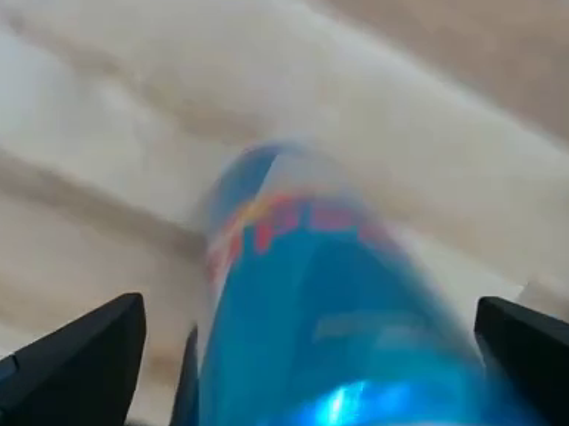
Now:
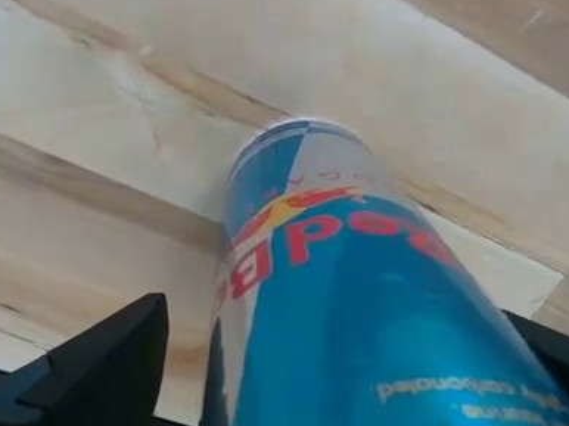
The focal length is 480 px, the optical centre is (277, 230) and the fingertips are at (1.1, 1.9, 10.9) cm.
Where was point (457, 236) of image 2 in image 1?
[429, 251]
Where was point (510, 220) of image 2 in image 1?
[476, 237]
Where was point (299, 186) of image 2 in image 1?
[270, 193]
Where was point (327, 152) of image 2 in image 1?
[303, 166]
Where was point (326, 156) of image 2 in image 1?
[297, 169]
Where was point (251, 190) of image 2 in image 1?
[229, 200]
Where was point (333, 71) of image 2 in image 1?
[312, 99]
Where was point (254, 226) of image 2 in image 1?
[228, 227]
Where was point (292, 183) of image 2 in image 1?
[264, 191]
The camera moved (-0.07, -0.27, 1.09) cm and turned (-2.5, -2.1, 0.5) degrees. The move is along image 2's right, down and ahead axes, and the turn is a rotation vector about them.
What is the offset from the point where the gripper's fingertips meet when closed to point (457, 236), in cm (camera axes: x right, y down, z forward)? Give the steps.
Same point in image 1: (429, 251)
Lens distortion: small
Without the rotation = (429, 251) rotated by (2.5, 2.1, -0.5) degrees = (449, 229)
Parallax in x = 449 - 457 = -8 px, too small to triangulate
Depth by eye ~ 17.3 cm
Right of the camera = (x - centre x) * depth / focal length = (457 - 277) * 17.3 / 480 = 6.5 cm
Down from the camera = (y - centre y) * depth / focal length = (236 - 230) * 17.3 / 480 = 0.2 cm
Offset = (right, down, depth) - fingertips = (6.5, 0.2, 17.3) - (1.1, 1.9, 10.9) = (5.4, -1.7, 6.4) cm
Would closing now pinch that exact spot? no
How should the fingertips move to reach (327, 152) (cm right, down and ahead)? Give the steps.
Same point in image 1: (303, 166)
Lens distortion: small
Without the rotation = (303, 166) rotated by (2.5, 2.1, -0.5) degrees = (320, 144)
Parallax in y = 144 - 152 = -8 px, too small to triangulate
Depth by eye ~ 12.0 cm
Right of the camera = (x - centre x) * depth / focal length = (327 - 277) * 12.0 / 480 = 1.2 cm
Down from the camera = (y - centre y) * depth / focal length = (152 - 230) * 12.0 / 480 = -1.9 cm
Offset = (right, down, depth) - fingertips = (1.2, -1.9, 12.0) - (1.1, 1.9, 10.9) = (0.1, -3.8, 1.1) cm
Would closing now pinch that exact spot? no
